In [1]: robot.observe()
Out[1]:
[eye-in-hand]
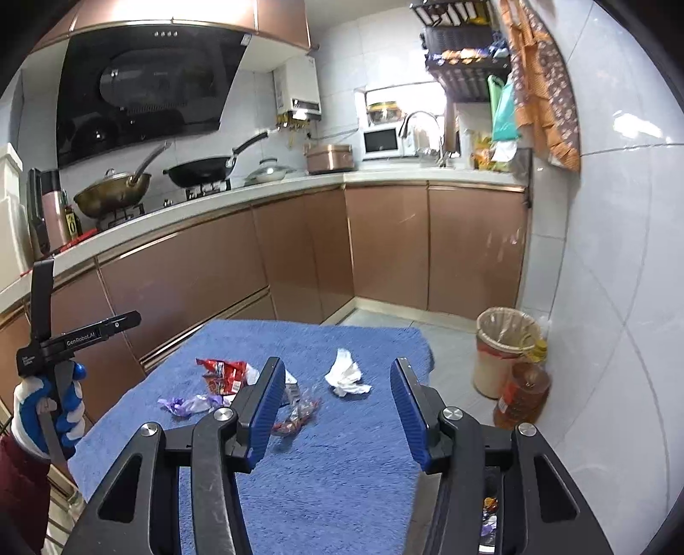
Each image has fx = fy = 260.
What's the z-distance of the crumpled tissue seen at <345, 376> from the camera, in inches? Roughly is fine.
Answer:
I'd estimate 16in.
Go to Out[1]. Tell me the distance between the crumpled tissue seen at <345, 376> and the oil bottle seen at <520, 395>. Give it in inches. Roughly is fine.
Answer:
Around 24in.
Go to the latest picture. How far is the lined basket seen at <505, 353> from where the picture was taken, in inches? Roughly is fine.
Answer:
Roughly 28in.
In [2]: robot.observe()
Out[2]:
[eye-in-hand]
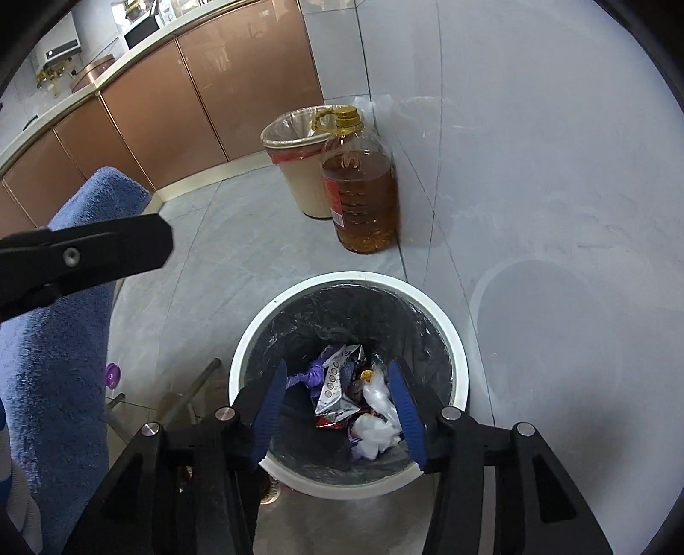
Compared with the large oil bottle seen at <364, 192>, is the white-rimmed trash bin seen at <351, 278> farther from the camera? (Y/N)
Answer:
N.
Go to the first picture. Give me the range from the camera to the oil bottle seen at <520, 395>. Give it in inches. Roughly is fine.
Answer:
Approximately 25in.
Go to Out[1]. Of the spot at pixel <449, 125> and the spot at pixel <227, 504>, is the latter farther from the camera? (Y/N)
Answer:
N.
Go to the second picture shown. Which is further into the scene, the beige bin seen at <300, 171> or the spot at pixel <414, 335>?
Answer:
I think the beige bin seen at <300, 171>.
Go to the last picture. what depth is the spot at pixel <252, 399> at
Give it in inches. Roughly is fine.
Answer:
3in or so.
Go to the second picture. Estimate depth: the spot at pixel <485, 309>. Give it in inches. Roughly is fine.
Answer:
Roughly 7in from the viewpoint.
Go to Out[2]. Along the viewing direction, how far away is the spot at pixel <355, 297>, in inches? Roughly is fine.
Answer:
It's roughly 13in from the lens.
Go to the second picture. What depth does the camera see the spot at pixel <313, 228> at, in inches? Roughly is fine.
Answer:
It's roughly 29in from the lens.
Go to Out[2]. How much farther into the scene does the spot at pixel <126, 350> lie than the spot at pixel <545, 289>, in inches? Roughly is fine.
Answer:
The spot at pixel <126, 350> is 21in farther back.
